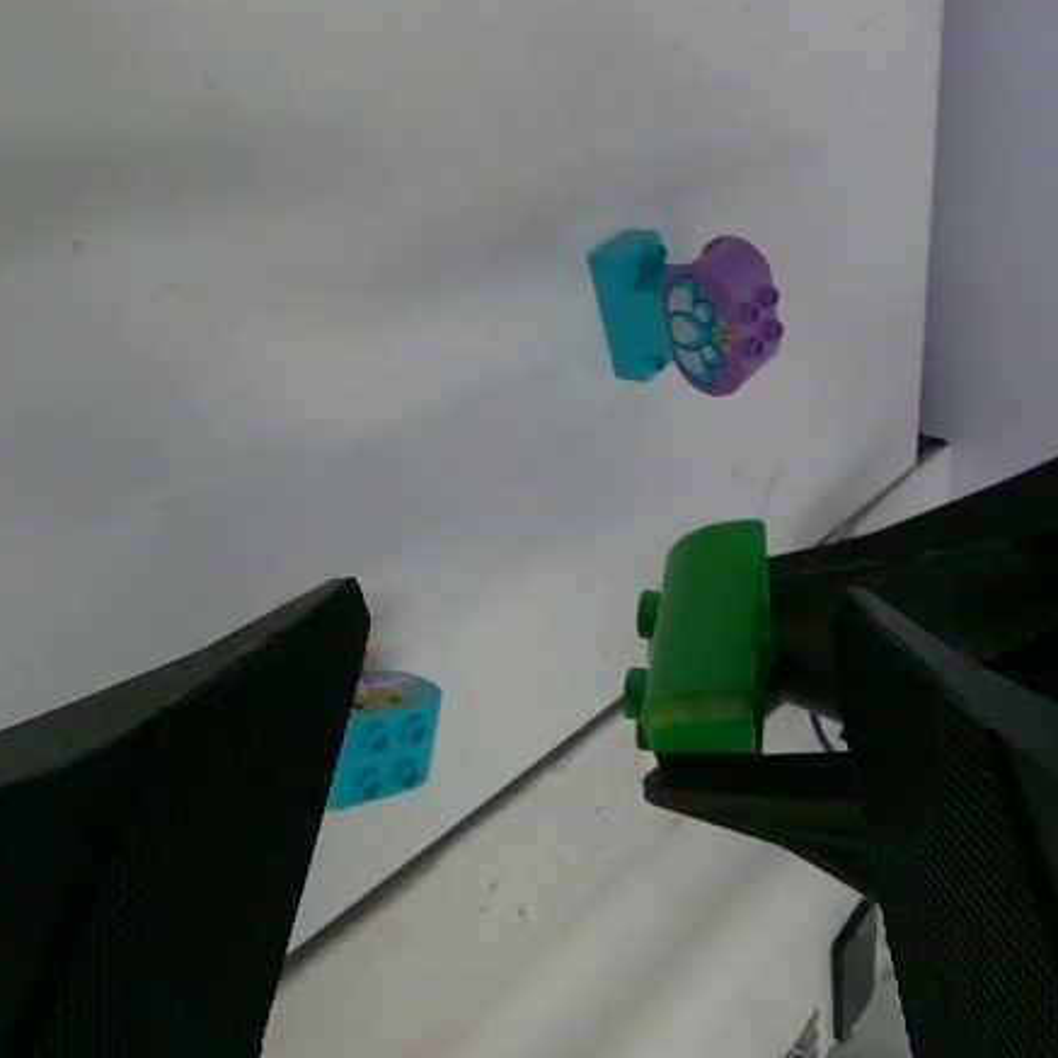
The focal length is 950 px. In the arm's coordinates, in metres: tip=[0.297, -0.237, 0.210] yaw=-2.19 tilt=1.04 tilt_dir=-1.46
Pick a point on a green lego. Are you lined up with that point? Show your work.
Green lego: at (700, 696)
Spot straight below the gripper: (69, 426)
Error right in the image ~ 0.007 m
Error up in the image ~ -0.016 m
Image right, in the arm's axes = (cos(yaw), sin(yaw)) = (cos(-2.19), sin(-2.19)) = (-0.580, -0.814)
Image up, in the arm's axes = (-sin(yaw), cos(yaw)) = (0.814, -0.580)
Move = error right * image right + error up * image up = 0.007 * (-0.580, -0.814) + (-0.016) * (0.814, -0.580) = (-0.017, 0.004) m
Target = tip + move = (0.297, -0.237) + (-0.017, 0.004) = (0.280, -0.233) m
Distance to move = sqrt((-0.017)**2 + 0.004**2) = 0.017 m
Lined up (within 0.02 m)? 0.017 < 0.02, so yes
